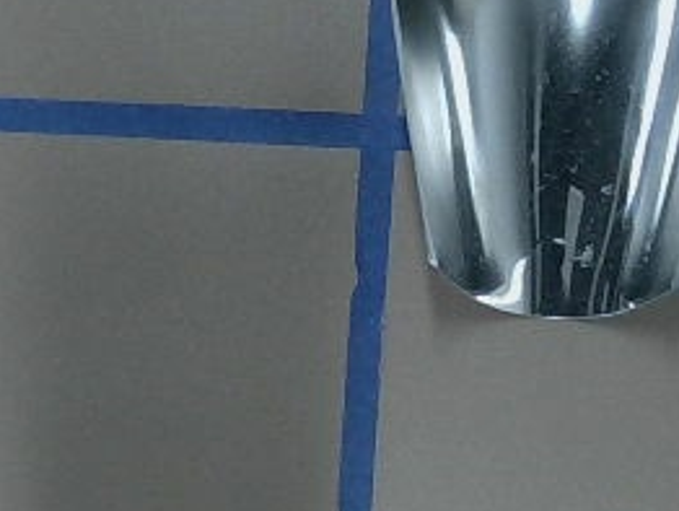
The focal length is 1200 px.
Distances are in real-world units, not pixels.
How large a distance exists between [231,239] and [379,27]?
2.91 inches

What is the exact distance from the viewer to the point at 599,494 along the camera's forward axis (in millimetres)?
332

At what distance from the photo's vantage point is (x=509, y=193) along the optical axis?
316 millimetres

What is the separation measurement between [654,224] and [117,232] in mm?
152

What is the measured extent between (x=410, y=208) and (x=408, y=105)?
34mm

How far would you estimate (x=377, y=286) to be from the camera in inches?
13.48

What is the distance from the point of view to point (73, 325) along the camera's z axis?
353 mm

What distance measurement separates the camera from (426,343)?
340 mm

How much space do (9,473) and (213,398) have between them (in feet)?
0.214

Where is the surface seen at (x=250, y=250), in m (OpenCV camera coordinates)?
(-0.026, -0.001, 0.347)

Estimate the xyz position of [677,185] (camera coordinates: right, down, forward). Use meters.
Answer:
(0.087, -0.018, 0.305)

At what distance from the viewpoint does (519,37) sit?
0.309m

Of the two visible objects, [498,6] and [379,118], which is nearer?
[498,6]

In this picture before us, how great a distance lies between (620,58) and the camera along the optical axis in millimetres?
303

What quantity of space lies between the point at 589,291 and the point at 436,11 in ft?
0.276

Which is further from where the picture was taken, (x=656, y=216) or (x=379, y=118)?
(x=379, y=118)

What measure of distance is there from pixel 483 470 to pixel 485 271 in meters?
0.059

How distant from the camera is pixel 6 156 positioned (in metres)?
0.357

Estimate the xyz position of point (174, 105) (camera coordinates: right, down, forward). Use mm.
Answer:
(-47, -43, 351)

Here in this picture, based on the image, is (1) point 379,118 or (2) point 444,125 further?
(1) point 379,118

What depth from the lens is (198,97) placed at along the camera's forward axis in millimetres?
351
